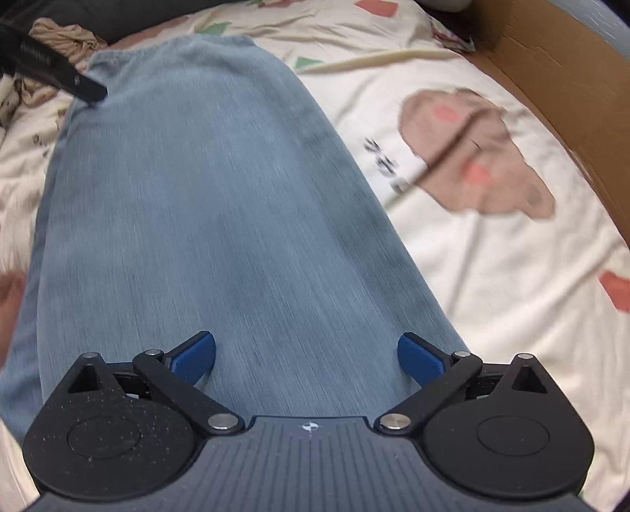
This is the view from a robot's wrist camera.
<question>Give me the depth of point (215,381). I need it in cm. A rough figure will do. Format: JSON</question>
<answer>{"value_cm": 14}</answer>
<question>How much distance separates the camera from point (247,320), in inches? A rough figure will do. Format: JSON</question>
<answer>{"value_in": 6}</answer>
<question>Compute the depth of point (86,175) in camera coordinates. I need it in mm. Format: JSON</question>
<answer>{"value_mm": 179}</answer>
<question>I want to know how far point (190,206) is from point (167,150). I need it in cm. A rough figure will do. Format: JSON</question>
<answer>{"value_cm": 7}</answer>
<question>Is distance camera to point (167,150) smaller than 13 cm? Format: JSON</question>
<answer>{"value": false}</answer>
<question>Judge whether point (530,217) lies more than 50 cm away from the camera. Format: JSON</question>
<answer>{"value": false}</answer>
